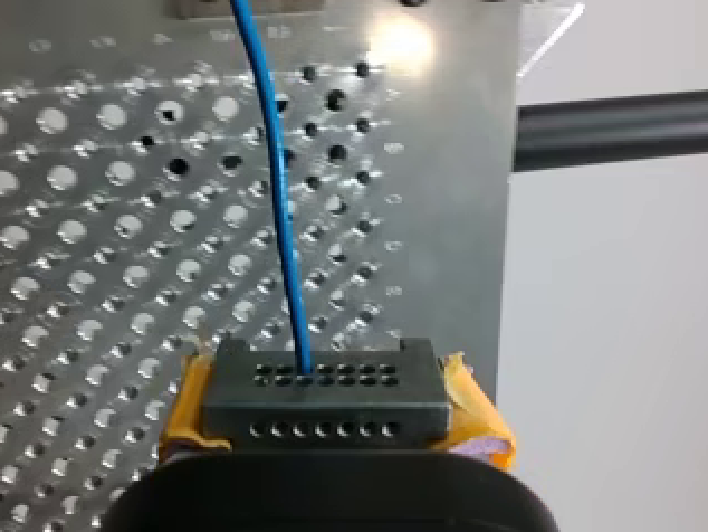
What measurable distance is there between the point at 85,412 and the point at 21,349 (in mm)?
37

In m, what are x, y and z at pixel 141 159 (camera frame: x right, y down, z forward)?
(-0.077, -0.038, 0.241)

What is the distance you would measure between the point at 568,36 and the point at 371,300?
0.515 feet

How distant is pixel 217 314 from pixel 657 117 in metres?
0.218

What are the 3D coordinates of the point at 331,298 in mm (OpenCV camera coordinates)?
(-9, 13, 278)

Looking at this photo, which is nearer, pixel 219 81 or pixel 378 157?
pixel 219 81

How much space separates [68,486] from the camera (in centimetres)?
27.6

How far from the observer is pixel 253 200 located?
10.07 inches

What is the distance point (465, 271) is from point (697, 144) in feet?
0.432

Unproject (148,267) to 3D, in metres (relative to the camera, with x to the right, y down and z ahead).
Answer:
(-0.079, 0.000, 0.254)

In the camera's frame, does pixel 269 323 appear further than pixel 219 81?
Yes

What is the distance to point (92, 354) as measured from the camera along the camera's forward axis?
0.260 metres

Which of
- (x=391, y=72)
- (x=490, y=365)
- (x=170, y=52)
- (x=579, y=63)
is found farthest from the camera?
(x=579, y=63)

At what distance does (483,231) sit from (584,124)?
0.243ft

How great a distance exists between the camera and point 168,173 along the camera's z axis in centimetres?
24.5

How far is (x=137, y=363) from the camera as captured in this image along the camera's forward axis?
26.6 cm

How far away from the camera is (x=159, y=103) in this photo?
236 mm

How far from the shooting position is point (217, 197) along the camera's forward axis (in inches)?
9.93

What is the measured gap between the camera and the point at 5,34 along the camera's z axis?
0.218 m

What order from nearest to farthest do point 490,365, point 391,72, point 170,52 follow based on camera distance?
point 170,52, point 391,72, point 490,365

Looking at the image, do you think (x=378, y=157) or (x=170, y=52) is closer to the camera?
(x=170, y=52)

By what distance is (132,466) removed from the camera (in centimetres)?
28.1

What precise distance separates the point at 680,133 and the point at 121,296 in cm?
25.7
